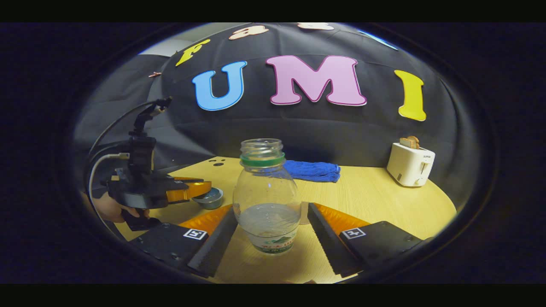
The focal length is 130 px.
**What's the spatial distance between the grey-blue teacup at x=210, y=198 and the point at x=232, y=126, in cm? Answer in JSON.**
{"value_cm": 45}

**Under 20 centimetres from the camera, the grey-blue teacup at x=210, y=198? Answer in JSON.**
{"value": false}

**From this vantage point, how far off is the point at x=209, y=144, in cm? Answer in JSON.**
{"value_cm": 70}

**Answer this for the image: the point at x=328, y=192 closer to the camera than the point at x=237, y=104? Answer in JSON.**
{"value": true}

